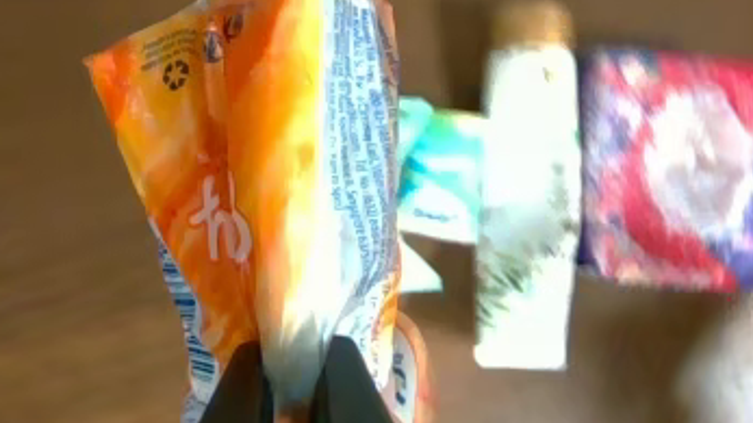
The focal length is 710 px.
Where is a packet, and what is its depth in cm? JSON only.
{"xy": [684, 142], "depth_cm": 39.8}
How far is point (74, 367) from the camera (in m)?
0.391
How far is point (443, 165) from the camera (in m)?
0.401
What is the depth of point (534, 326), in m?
0.391
